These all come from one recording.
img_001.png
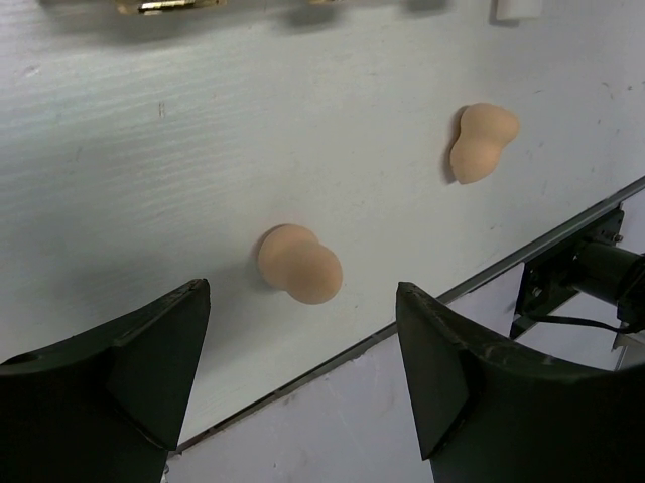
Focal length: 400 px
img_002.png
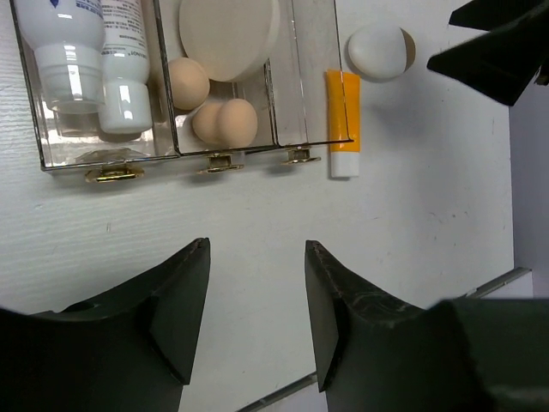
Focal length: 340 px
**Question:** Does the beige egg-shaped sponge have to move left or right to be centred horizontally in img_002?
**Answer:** Right.

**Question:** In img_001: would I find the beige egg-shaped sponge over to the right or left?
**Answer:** Right.

